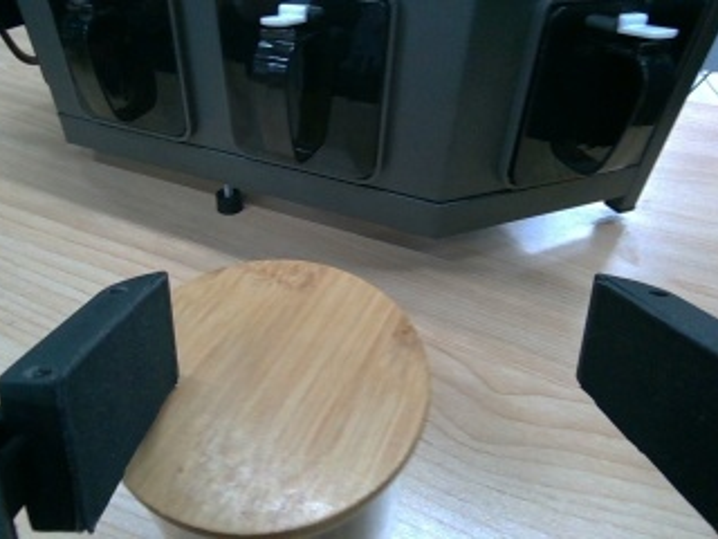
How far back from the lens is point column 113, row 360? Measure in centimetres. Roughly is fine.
7 cm from the camera.
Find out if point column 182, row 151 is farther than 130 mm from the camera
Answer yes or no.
yes
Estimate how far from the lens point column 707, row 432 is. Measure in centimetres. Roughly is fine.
It's about 7 cm away.
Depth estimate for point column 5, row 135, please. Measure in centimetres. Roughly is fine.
Point column 5, row 135 sits about 35 cm away.
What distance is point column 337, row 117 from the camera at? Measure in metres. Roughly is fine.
Point column 337, row 117 sits about 0.22 m away.
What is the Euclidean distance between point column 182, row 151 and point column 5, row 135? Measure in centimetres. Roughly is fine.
approx 19 cm
